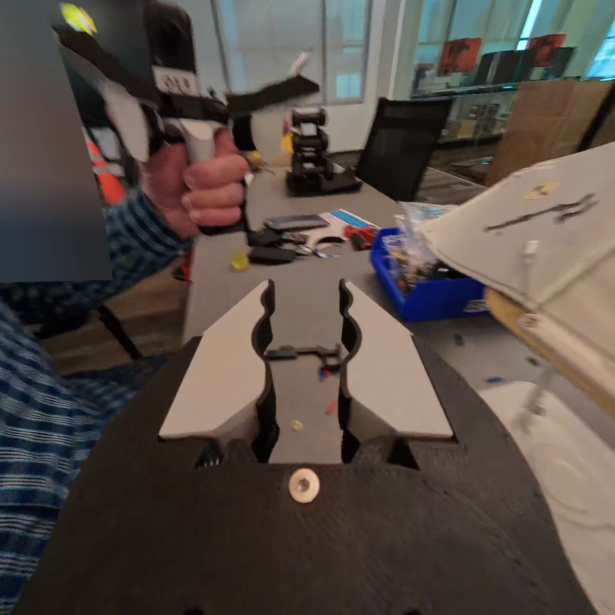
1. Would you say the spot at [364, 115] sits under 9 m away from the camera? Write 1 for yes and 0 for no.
1
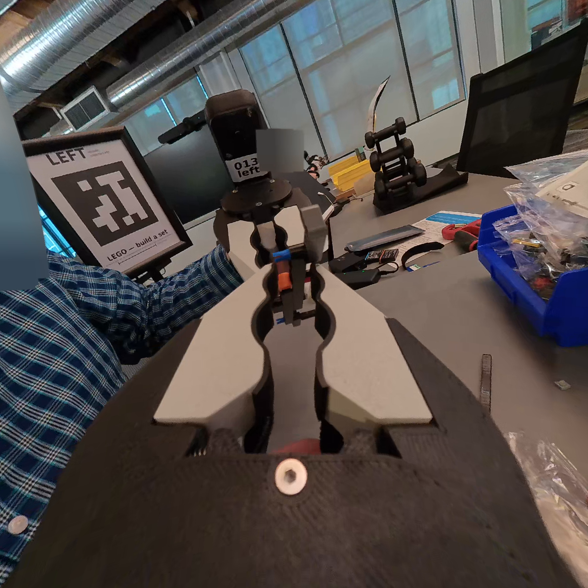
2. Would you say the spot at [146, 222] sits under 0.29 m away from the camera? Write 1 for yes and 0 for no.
0
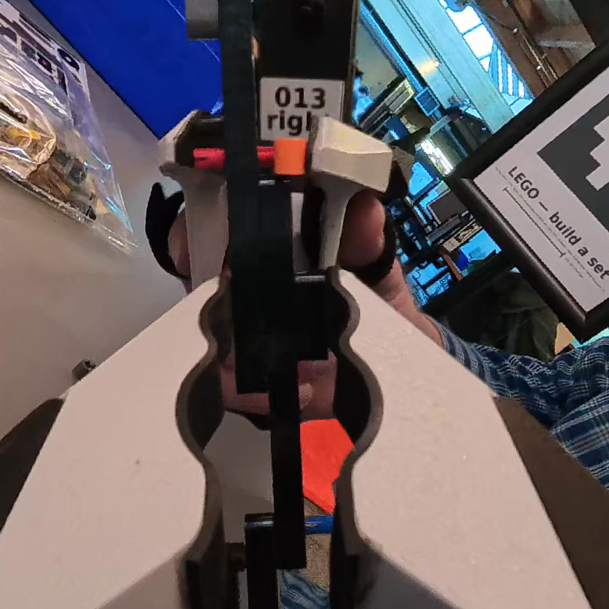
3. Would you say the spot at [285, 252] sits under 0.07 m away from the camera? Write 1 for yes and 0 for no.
0
